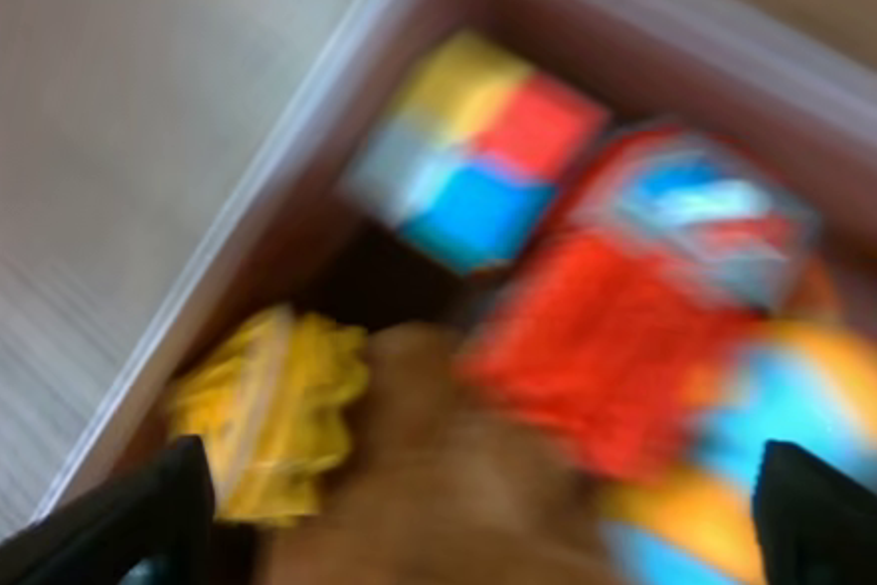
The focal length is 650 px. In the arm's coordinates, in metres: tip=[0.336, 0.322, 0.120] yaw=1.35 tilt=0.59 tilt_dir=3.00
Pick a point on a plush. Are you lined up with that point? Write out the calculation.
Plush: at (458, 510)
Spot straight below the gripper: (503, 423)
Offset right in the picture ≈ -0.010 m
Offset up in the picture ≈ -0.019 m
Picture right, in the arm's axes = (cos(yaw), sin(yaw)) = (cos(1.35), sin(1.35)) = (0.219, 0.976)
Picture up, in the arm's axes = (-sin(yaw), cos(yaw)) = (-0.976, 0.219)
Move = offset right * picture right + offset up * picture up = -0.010 * (0.219, 0.976) + (-0.019) * (-0.976, 0.219) = (0.016, -0.014) m
New position = tip + move = (0.336, 0.322) + (0.016, -0.014) = (0.352, 0.308) m
Distance to move = sqrt(0.016^2 + (-0.014)^2) = 0.021 m
Lined up (within 0.02 m)? 0.021 >= 0.02, so no
